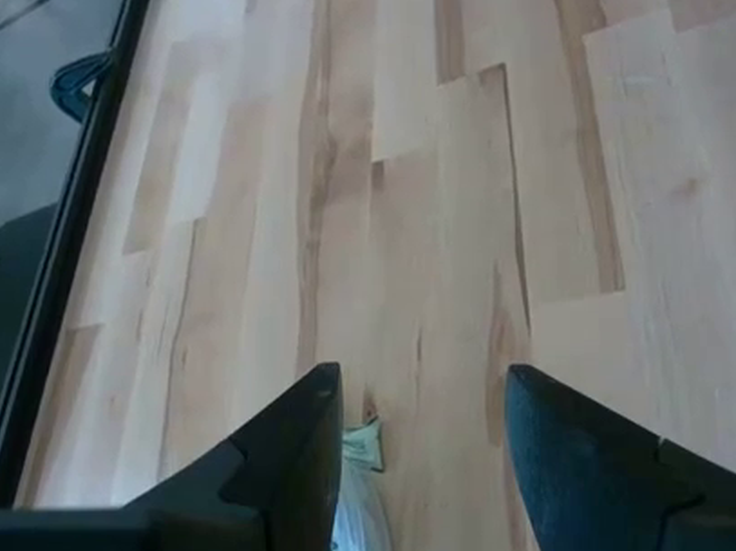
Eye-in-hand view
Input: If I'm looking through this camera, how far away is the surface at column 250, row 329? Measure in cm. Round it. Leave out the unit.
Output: 35
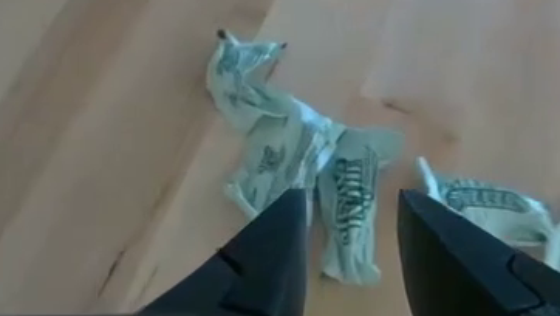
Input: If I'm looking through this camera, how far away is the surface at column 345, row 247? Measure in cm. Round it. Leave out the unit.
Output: 16
